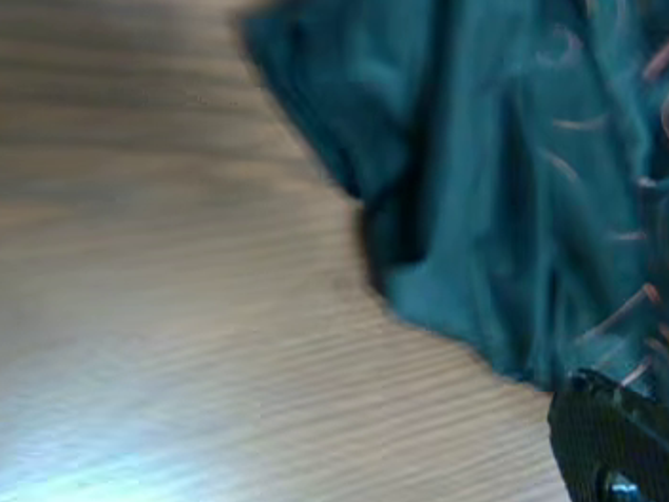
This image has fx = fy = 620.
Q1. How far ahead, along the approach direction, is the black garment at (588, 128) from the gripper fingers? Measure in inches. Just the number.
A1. 7.7

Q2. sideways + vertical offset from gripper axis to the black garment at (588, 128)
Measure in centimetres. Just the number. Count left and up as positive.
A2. [-14.9, -2.8]

